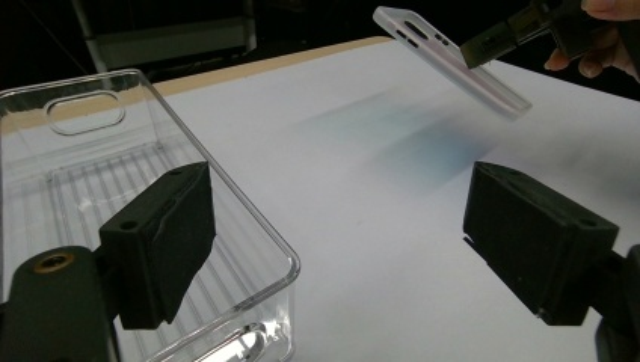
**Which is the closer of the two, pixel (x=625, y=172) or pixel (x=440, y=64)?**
Of pixel (x=625, y=172) and pixel (x=440, y=64), the camera is closer to pixel (x=440, y=64).

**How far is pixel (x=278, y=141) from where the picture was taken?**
The estimated depth of pixel (x=278, y=141) from the camera is 339 mm.

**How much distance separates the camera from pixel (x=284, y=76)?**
In this image, the depth of pixel (x=284, y=76) is roughly 472 mm.

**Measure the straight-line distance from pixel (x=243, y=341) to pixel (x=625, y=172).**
The Euclidean distance from pixel (x=243, y=341) to pixel (x=625, y=172) measures 390 mm.

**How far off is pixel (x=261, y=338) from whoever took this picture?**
The range from the camera to pixel (x=261, y=338) is 146 mm.

